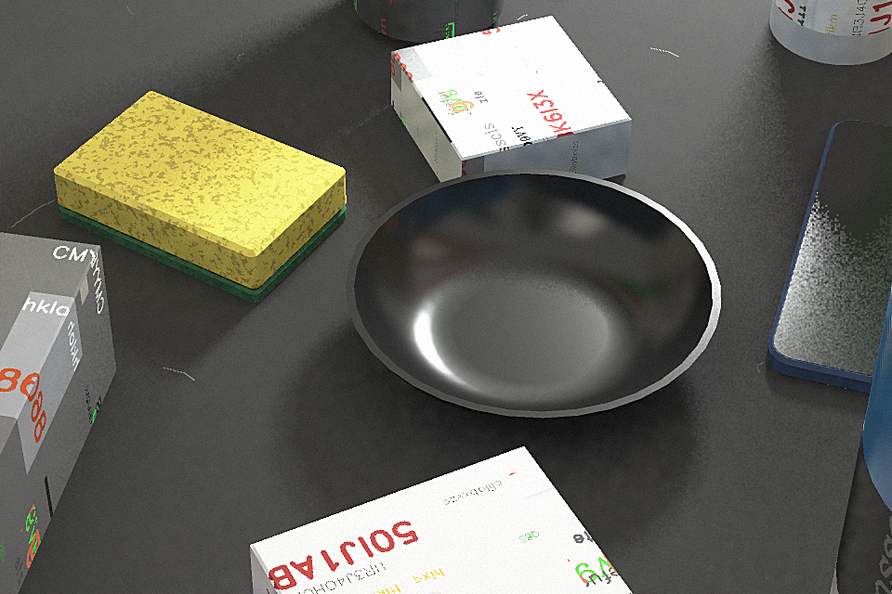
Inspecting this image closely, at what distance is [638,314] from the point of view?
0.781 metres

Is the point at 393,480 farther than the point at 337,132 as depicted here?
No

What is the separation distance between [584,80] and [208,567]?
26.8cm

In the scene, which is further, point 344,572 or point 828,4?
point 828,4

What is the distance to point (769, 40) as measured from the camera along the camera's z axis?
3.024 feet

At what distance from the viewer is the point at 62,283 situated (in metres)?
0.709

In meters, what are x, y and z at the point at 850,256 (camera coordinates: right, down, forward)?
(0.152, -0.015, 0.803)

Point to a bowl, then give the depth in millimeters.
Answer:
[533,294], 791 millimeters

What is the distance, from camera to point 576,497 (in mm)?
721

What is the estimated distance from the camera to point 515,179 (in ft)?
2.655

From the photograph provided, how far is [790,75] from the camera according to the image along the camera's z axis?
2.961ft

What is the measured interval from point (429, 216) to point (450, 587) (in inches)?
9.56

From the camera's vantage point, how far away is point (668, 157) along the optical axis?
2.822 feet

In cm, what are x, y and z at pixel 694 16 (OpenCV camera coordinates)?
(10.9, -12.3, 93.5)

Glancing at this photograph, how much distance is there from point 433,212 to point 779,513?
17.8cm

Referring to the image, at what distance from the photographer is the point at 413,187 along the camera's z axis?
0.844 meters

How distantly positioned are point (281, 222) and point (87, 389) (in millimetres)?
102
